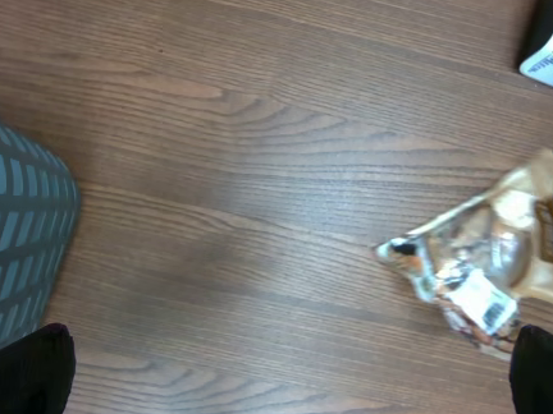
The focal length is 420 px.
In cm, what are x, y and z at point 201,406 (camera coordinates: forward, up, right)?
(42.3, -20.3, -7.5)

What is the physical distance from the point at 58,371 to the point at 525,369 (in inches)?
3.90

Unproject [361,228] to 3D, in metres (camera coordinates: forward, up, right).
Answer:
(0.435, -0.022, 0.090)

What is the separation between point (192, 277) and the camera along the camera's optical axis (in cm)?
42.3

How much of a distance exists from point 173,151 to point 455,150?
11.73 inches

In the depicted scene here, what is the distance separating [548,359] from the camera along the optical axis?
0.254 ft

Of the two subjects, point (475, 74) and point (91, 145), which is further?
point (475, 74)

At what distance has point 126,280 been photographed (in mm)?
418

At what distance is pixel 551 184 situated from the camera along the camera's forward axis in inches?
17.72

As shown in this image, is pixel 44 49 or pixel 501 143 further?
pixel 501 143

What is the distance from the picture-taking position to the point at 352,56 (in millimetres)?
436

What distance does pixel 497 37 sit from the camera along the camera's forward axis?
1.468 feet

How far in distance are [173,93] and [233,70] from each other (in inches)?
2.58

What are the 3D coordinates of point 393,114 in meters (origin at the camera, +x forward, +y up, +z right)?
(0.439, 0.099, 0.125)

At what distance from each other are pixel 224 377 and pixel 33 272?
206 millimetres

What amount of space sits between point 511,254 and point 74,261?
45.4 cm

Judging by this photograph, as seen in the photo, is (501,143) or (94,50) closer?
(94,50)

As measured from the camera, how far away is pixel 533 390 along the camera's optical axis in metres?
0.081

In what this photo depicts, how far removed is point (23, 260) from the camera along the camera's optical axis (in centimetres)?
30.0

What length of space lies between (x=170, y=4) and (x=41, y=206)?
248 millimetres

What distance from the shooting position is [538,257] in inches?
17.48
